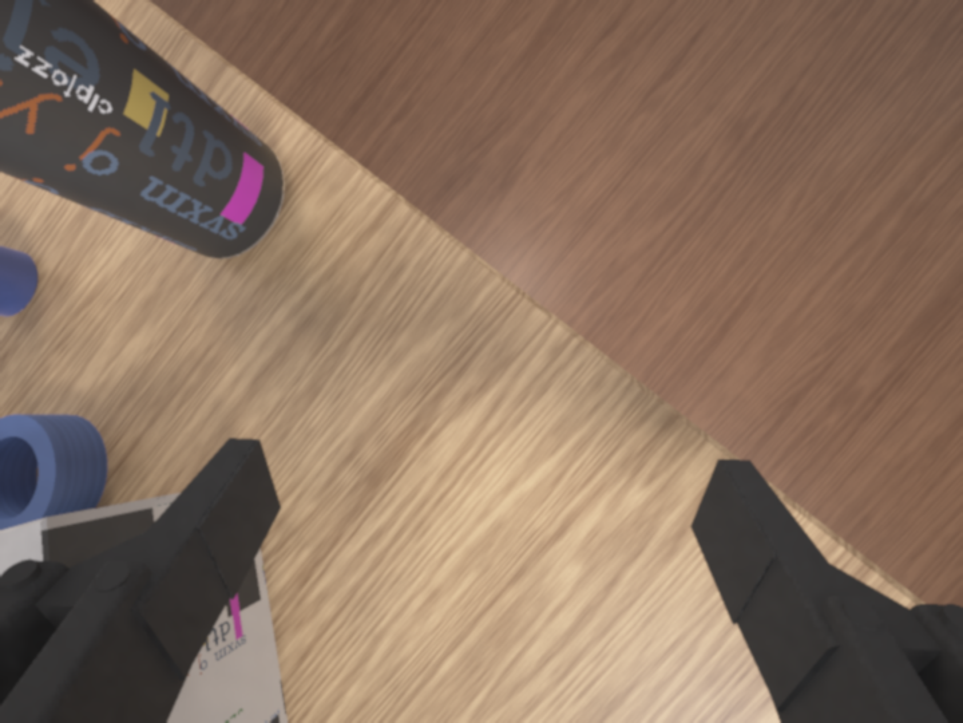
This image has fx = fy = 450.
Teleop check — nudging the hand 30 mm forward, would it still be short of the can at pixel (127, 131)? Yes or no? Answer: yes
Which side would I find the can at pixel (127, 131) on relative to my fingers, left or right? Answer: left
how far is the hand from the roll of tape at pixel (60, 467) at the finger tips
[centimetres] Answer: 18 cm
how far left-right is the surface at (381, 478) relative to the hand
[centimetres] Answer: left by 4 cm
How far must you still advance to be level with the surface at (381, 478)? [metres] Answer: 0.04 m
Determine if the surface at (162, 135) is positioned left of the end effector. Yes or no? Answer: yes
